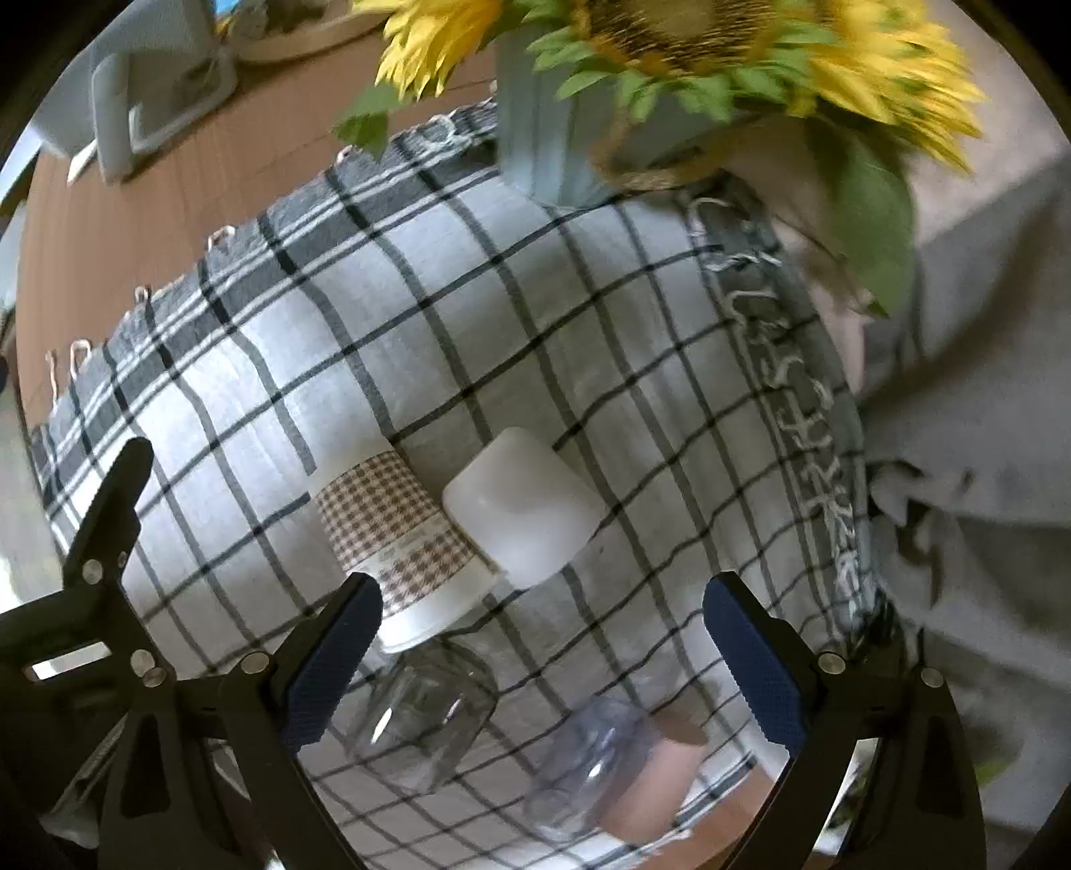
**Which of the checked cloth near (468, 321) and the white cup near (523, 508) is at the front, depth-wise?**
the white cup

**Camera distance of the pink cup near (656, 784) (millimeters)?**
231mm

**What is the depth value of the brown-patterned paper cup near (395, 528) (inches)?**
6.8in

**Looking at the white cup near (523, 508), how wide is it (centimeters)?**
6.6cm

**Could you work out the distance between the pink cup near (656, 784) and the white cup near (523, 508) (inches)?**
9.7in

